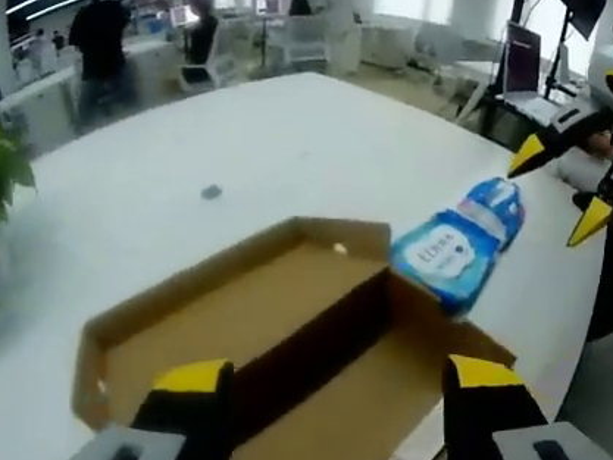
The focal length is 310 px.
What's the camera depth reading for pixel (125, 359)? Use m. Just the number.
0.25
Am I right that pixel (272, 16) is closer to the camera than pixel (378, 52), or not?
Yes.
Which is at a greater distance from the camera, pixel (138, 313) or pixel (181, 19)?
pixel (181, 19)
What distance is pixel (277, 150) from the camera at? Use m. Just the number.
0.64
